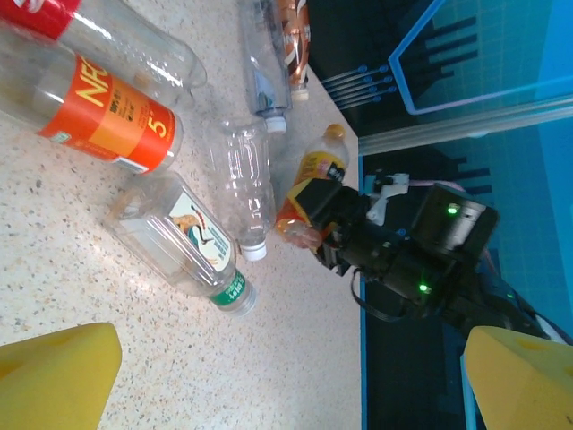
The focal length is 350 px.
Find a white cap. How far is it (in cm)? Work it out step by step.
Position in the image: (255, 253)
Opposite edges: (243, 254), (266, 250)
Size in the image = √((266 − 243)² + (254 − 250)²) = 23 px
Actual size ≈ 2.7 cm
Depth = focal length × actual size / size in the image = 350 × 2.7 / 23 = 41.1 cm
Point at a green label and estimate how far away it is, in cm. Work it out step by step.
Position in the image: (224, 299)
Opposite edges: (216, 304), (243, 278)
Size in the image = √((243 − 216)² + (304 − 278)²) = 37 px
Actual size ≈ 3.5 cm
Depth = focal length × actual size / size in the image = 350 × 3.5 / 37 = 33.1 cm
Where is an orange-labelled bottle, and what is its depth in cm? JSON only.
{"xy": [325, 160], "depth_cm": 46.9}
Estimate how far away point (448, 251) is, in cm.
33.9
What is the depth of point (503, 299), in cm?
32.3
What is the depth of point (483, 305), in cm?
32.0
